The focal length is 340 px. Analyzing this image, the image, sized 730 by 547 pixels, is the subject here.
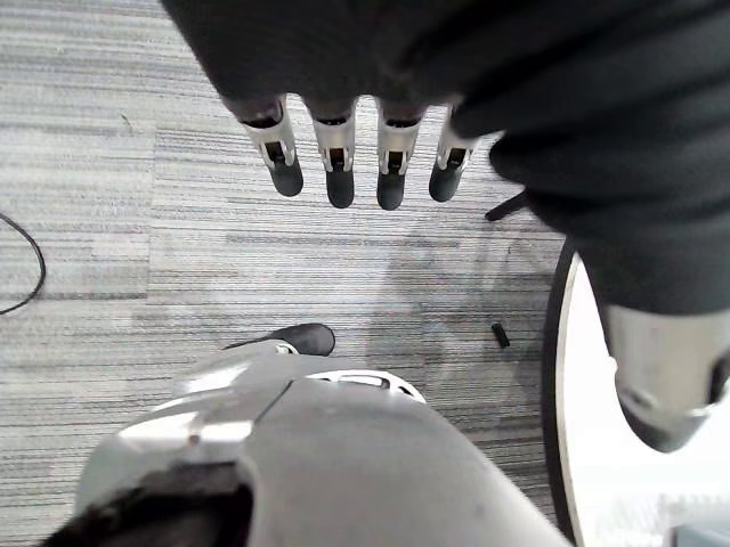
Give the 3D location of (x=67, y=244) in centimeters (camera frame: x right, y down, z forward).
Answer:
(-49.4, -6.4, 55.6)

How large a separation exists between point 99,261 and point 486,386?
0.700m

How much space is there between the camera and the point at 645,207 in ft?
0.205

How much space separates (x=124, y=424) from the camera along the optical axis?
0.550m

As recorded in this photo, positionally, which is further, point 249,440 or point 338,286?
point 338,286

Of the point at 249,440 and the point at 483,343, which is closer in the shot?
the point at 249,440

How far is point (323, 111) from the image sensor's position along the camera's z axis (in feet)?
0.367

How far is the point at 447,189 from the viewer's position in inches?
6.75

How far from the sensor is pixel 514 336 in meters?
0.663

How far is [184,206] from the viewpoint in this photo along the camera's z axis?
1.927 feet

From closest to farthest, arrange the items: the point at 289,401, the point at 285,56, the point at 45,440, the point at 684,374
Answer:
1. the point at 285,56
2. the point at 684,374
3. the point at 289,401
4. the point at 45,440

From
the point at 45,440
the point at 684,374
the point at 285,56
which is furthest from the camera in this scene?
the point at 45,440

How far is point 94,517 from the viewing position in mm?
82

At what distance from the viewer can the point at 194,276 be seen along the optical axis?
0.581m

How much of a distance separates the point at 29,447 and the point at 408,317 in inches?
25.07

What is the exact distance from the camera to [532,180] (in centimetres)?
7.1

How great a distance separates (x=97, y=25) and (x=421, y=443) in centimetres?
85.5

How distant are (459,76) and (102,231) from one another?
68.5 centimetres

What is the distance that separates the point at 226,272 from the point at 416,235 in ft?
1.129

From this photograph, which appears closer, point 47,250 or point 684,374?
point 684,374

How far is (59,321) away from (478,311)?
2.324 ft

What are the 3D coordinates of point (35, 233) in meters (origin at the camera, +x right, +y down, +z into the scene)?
(-0.542, -0.082, 0.550)

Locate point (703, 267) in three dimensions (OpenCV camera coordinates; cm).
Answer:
(7.2, -0.4, 7.5)
